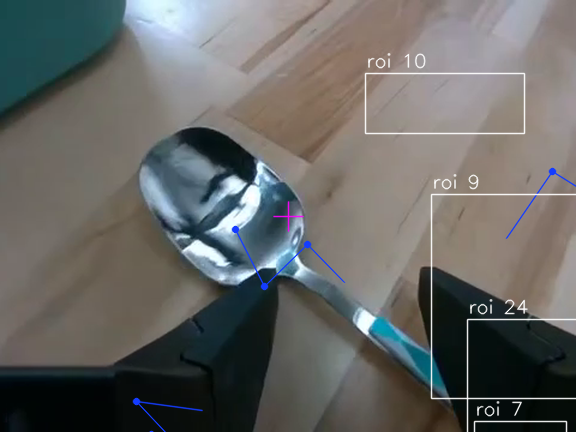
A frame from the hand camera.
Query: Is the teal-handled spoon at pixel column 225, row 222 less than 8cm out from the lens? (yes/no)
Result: no
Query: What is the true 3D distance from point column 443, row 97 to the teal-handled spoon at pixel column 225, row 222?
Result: around 9.5cm
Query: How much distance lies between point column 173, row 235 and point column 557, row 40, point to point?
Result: around 17.9cm
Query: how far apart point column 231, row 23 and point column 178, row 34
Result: around 2.1cm
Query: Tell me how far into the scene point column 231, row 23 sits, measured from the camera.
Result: around 15.4cm
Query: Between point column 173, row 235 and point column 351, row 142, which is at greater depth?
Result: point column 351, row 142
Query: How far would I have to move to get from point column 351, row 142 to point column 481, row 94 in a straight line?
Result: around 5.9cm
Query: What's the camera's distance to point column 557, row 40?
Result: around 16.2cm
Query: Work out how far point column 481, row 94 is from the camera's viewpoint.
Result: around 14.3cm
